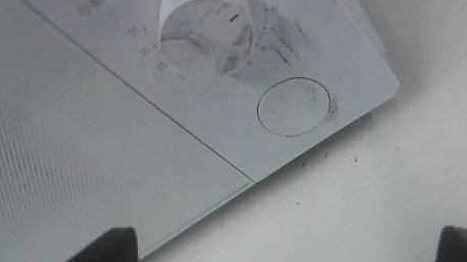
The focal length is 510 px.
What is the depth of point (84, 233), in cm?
28.4
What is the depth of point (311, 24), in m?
0.22
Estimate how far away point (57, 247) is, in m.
0.29
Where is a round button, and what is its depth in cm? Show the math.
Position in the image: (293, 105)
Edges: (261, 123), (328, 90)
Apparent size = sqrt((328 - 261)^2 + (123 - 90)^2) = 75 px
Actual size: about 3.6 cm
Depth = focal length * actual size / apparent size = 510 * 3.6 / 75 = 24.5 cm
